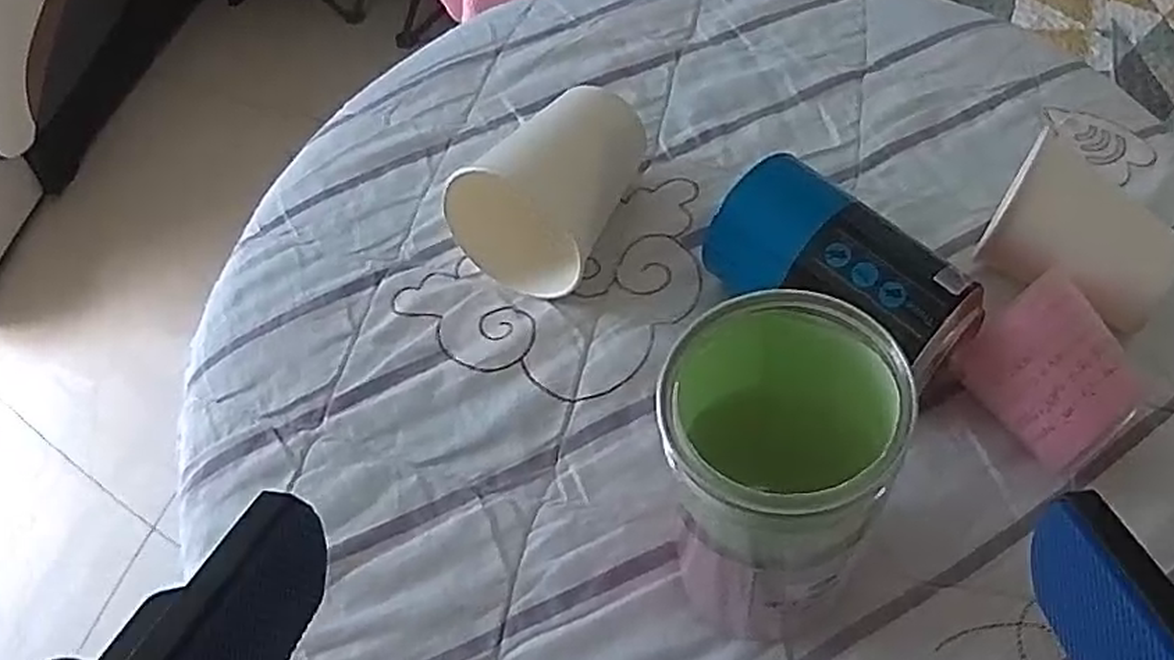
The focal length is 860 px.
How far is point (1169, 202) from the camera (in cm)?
42.0
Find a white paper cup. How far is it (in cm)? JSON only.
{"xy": [525, 211], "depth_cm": 35.8}
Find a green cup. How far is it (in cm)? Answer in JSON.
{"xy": [787, 400], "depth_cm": 25.0}
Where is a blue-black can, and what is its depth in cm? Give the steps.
Location: (787, 231)
Edge pixels: (724, 199), (951, 352)
Size in pixels = sqrt((951 - 724)^2 + (352 - 199)^2) = 274 px
True size: about 11.2 cm
Depth = focal length * true size / size in pixels = 860 * 11.2 / 274 = 35.2 cm
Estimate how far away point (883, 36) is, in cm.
50.7
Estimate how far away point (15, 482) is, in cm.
105.8
